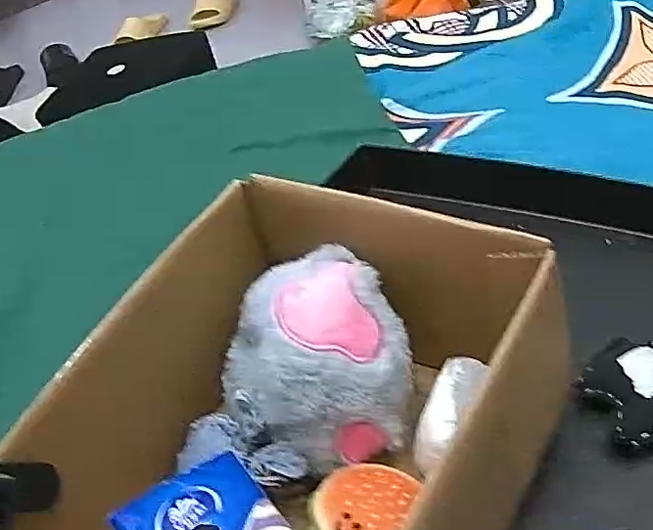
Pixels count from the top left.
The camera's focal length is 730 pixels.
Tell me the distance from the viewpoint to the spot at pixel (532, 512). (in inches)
11.2 in.
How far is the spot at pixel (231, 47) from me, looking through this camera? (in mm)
1830 mm.
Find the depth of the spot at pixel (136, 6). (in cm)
230.9 cm.
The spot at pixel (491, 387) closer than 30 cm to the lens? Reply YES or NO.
YES.
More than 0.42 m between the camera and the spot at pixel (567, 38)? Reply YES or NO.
YES.
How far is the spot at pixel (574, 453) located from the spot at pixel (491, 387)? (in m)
0.107 m.
